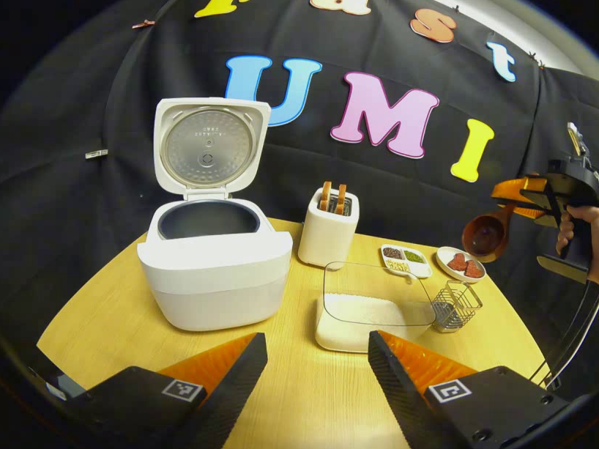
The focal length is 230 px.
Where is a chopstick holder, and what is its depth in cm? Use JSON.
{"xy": [328, 234], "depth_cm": 53.6}
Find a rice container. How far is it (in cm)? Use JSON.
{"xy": [373, 313], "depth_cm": 44.6}
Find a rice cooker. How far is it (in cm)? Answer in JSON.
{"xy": [214, 273], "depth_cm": 27.1}
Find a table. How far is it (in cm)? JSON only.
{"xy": [299, 401], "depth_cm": 25.7}
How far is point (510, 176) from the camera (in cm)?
71.7
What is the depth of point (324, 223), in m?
0.52
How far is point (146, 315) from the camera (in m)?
0.33
